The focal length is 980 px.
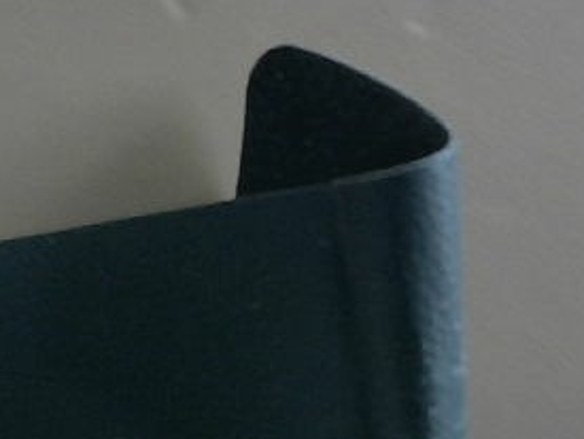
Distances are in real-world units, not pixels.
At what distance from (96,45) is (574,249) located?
95mm

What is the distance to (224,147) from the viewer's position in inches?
7.14

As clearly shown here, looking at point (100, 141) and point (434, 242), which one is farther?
point (100, 141)

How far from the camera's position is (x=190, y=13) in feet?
0.587

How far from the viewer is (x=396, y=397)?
158 millimetres

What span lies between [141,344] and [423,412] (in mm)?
48

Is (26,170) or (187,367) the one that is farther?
(26,170)

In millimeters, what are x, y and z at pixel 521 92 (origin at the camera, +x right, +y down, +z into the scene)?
(41, -23, 172)

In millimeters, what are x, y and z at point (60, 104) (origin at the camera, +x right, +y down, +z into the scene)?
(-43, -22, 185)

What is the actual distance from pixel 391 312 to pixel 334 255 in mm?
13

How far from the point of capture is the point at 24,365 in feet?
0.576

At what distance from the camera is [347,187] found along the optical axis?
155 millimetres

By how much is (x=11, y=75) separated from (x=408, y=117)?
0.075 metres

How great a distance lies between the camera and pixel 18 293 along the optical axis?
0.175 metres

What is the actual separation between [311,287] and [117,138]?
2.05 inches

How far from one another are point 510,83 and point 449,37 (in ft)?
0.045

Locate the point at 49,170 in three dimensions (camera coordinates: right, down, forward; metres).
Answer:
(-0.046, -0.009, 0.187)

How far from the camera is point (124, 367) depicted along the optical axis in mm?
169

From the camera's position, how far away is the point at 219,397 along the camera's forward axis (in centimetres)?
16.3

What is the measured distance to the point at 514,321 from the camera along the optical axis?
179mm
